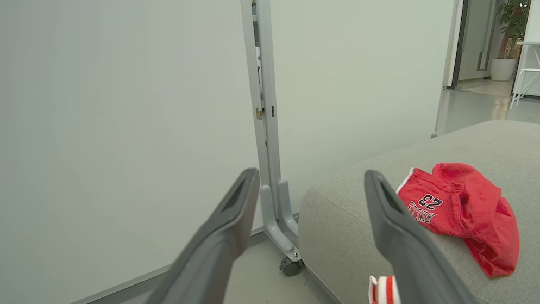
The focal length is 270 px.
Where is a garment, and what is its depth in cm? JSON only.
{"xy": [457, 205], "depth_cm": 44.5}
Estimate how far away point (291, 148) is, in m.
0.93
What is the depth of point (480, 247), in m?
0.40
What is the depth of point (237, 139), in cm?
80.1
